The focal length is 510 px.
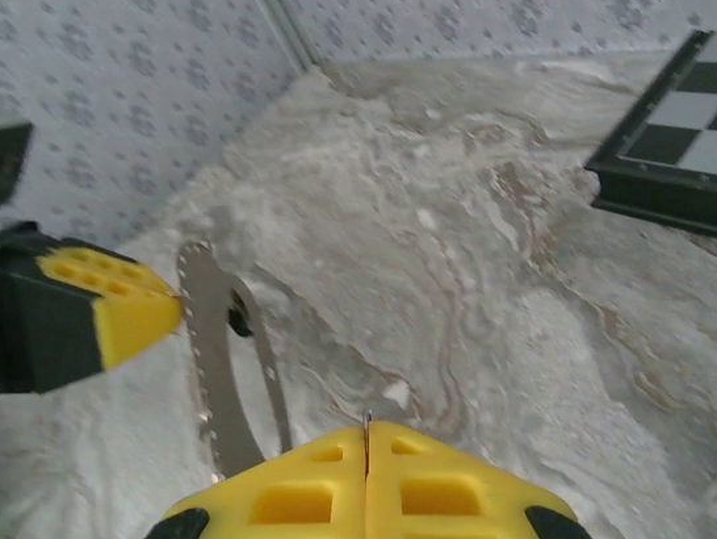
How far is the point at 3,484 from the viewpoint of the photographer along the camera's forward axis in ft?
1.63

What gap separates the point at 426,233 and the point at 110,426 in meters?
0.35

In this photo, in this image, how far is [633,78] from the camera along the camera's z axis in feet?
1.59

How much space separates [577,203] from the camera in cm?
41.6

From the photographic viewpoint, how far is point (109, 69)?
0.71 metres

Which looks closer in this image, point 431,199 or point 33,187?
point 431,199

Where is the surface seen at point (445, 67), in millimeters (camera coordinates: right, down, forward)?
(114, -263, 660)

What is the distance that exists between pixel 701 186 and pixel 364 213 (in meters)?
0.30

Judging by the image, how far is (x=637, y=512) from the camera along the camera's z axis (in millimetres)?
265

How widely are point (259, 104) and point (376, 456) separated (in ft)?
2.88

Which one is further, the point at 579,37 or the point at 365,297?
the point at 579,37

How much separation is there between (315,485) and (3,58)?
2.492ft

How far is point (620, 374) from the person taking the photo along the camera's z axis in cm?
31.3

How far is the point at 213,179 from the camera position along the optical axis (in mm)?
738

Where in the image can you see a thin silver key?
(367, 420)

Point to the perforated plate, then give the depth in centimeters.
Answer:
(217, 375), 25.5 centimeters

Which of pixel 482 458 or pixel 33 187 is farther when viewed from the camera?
pixel 33 187

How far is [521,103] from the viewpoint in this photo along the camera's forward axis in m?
0.54

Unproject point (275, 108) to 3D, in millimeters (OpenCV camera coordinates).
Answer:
(-134, -258, 815)
